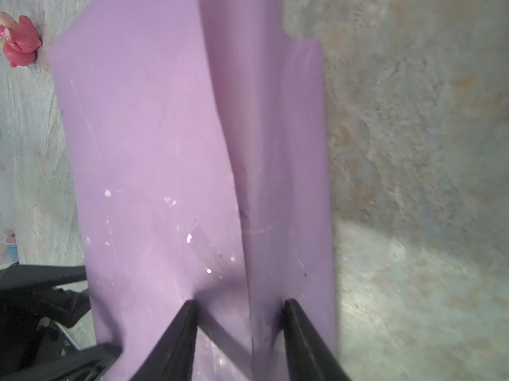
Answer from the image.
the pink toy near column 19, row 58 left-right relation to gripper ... Left.
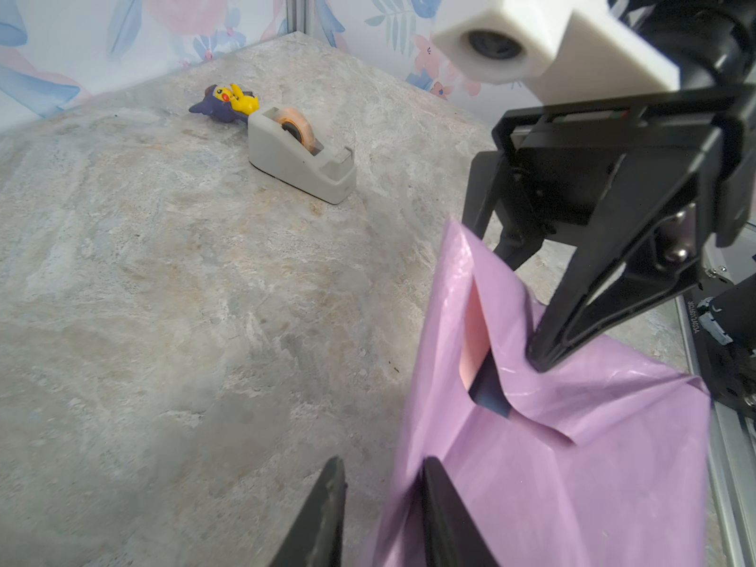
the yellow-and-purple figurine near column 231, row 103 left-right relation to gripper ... Left.
